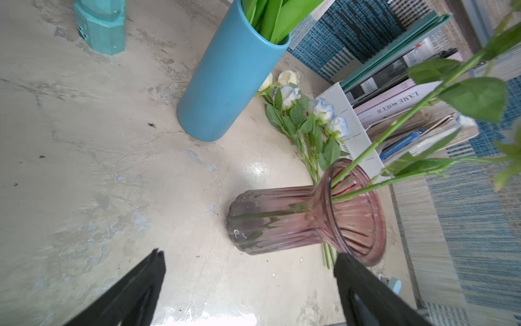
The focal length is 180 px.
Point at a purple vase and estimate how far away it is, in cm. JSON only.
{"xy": [296, 220], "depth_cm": 21.1}
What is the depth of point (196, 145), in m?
0.335
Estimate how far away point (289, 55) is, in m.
0.613
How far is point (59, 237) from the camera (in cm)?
21.0
